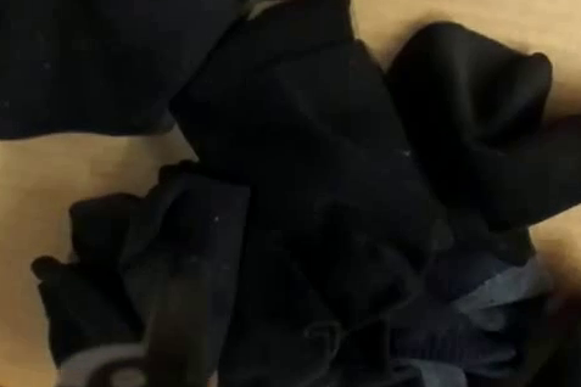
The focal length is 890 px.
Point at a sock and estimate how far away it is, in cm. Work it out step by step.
Location: (514, 166)
Edges: (487, 221), (550, 70)
Apparent size = √((550 - 487)² + (221 - 70)²) = 164 px
True size ≈ 5.7 cm
Distance = focal length × true size / apparent size = 890 × 5.7 / 164 = 30.9 cm
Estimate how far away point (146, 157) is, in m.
0.34
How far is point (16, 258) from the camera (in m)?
0.37
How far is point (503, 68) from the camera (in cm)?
30.9
